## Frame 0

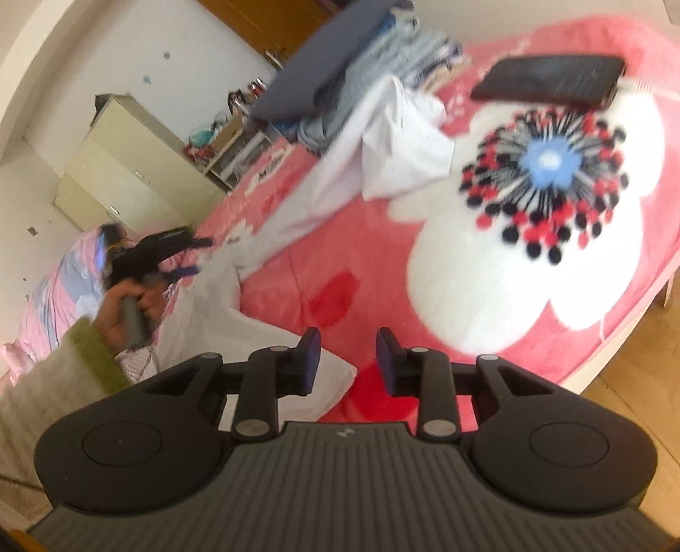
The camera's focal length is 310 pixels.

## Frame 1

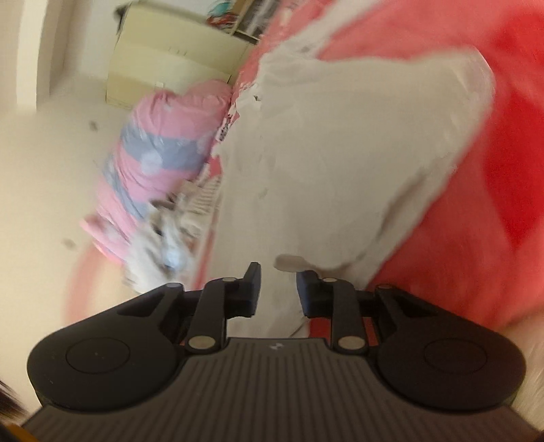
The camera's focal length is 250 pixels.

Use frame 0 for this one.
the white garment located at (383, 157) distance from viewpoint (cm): 24.1
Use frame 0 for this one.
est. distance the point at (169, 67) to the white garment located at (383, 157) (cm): 278.8
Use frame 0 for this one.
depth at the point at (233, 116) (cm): 207.9
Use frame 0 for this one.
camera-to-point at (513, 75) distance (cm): 23.6
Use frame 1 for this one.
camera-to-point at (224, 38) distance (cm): 178.3
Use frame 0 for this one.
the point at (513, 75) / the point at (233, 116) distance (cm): 226.8
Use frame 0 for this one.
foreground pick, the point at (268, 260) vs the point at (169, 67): point at (268, 260)
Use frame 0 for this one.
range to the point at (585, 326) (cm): 14.7
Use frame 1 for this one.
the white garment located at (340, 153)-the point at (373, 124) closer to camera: point at (373, 124)
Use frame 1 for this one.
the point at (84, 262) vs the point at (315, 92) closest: point at (315, 92)
